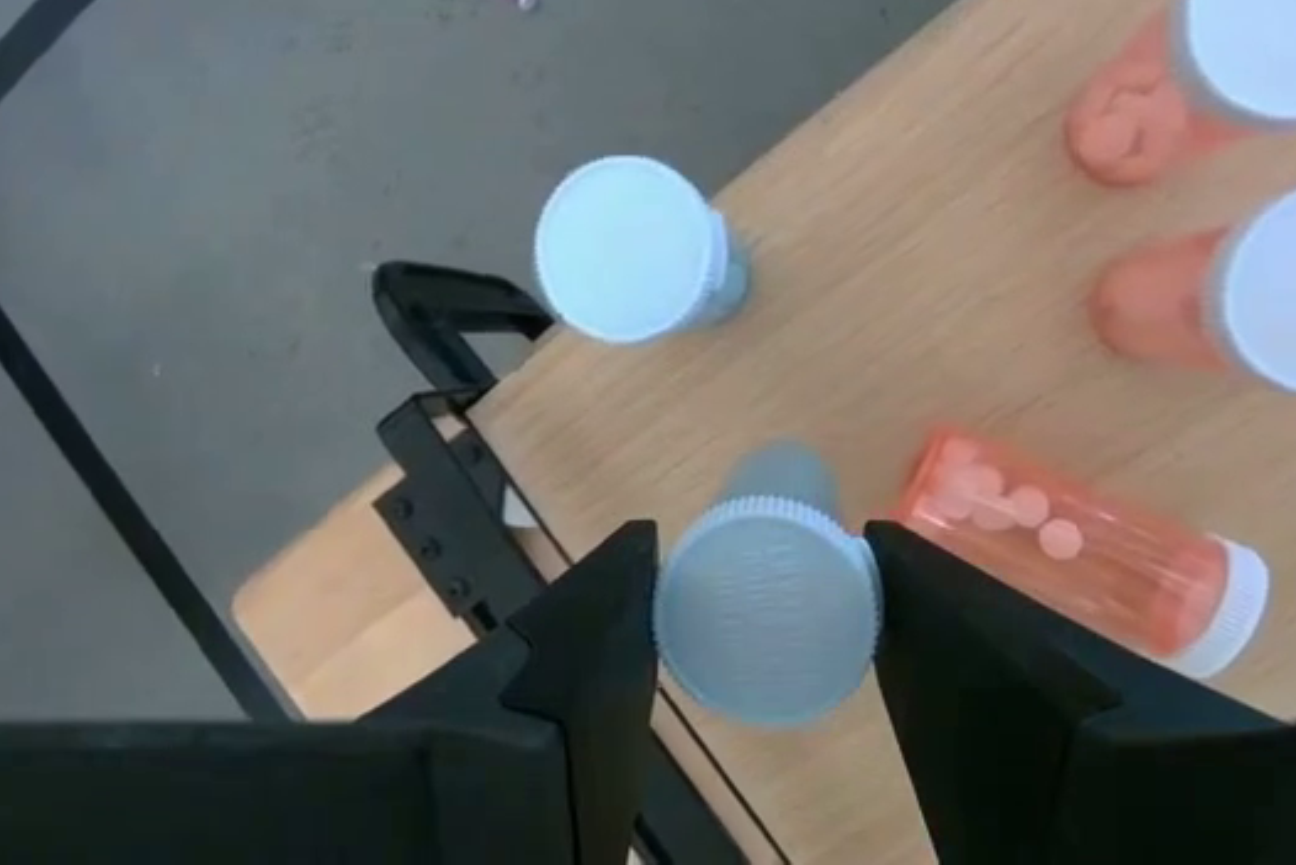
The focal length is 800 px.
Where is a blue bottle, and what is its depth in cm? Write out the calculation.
Position in the image: (762, 617)
Opposite edges: (697, 701), (839, 524)
Apparent size = sqrt((839 - 697)^2 + (701 - 524)^2) = 227 px
True size ≈ 2.6 cm
Distance = focal length * true size / apparent size = 800 * 2.6 / 227 = 9.2 cm
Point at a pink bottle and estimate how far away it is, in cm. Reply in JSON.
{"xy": [1090, 545], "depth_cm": 15.6}
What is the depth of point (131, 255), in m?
1.353
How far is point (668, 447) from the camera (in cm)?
17.5
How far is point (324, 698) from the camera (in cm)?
38.6
